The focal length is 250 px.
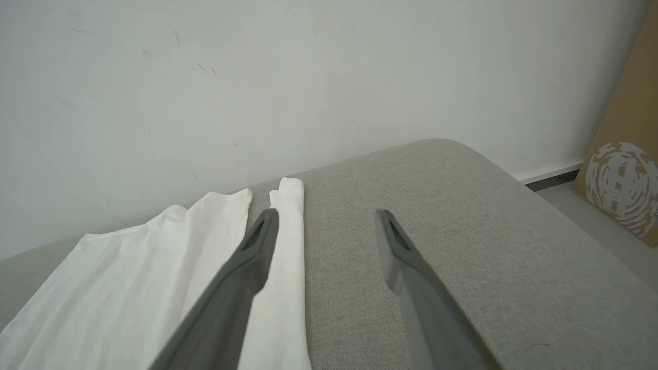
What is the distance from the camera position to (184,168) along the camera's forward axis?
0.584 m

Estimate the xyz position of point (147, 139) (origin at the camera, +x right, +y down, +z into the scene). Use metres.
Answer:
(-0.384, -0.097, 0.532)

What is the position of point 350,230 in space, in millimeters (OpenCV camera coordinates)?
(29, 59, 327)

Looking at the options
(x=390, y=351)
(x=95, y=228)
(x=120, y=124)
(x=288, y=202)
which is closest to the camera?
(x=390, y=351)

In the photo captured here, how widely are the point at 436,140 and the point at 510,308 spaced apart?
356mm

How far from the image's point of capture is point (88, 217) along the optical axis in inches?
24.62

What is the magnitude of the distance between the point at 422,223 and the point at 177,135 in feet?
1.689

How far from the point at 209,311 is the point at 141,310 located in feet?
1.041

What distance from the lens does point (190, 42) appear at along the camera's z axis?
0.443 metres

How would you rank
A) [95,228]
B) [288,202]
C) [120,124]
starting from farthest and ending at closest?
[95,228] > [120,124] > [288,202]

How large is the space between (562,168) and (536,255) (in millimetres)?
718

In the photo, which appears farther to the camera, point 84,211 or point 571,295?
point 84,211

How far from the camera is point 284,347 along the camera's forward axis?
226 millimetres

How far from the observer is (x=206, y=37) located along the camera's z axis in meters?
0.441

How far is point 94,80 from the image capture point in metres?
0.454

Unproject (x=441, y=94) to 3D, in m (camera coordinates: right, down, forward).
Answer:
(0.254, -0.202, 0.565)

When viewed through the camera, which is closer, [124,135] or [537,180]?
[124,135]

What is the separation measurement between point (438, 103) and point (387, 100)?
4.84 inches

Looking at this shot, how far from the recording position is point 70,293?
0.340m

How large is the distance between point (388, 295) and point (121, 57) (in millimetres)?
580

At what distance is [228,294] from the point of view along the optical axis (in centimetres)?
7.1

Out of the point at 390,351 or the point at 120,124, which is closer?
the point at 390,351

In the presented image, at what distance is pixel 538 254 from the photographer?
0.257 meters
